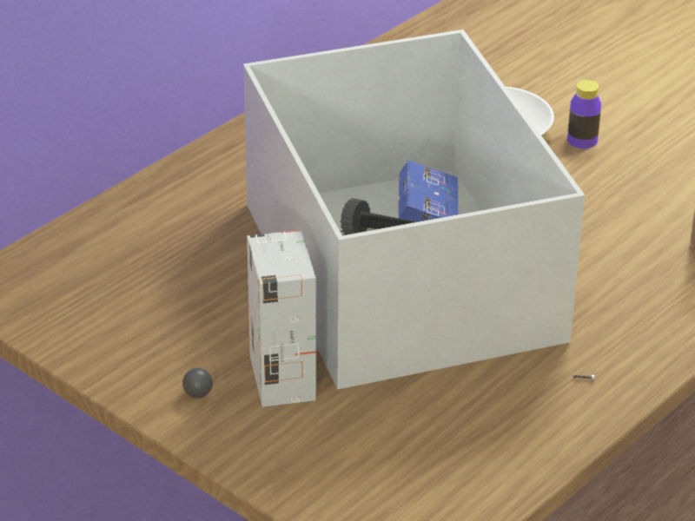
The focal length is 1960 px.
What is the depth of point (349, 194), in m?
2.65
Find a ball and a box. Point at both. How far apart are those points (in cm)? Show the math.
Ball: pixel (197, 383), depth ≈ 229.3 cm
Box: pixel (426, 193), depth ≈ 250.3 cm
Gap across the image ≈ 36.0 cm
Depth gap = 250.3 - 229.3 = 21.0 cm
Distance = √(gap across the image² + depth gap²) = √(36.0² + 21.0²) = 41.7 cm
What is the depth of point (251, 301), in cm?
229.8
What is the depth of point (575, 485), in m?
2.22
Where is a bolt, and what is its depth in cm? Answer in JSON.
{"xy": [364, 220], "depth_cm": 245.9}
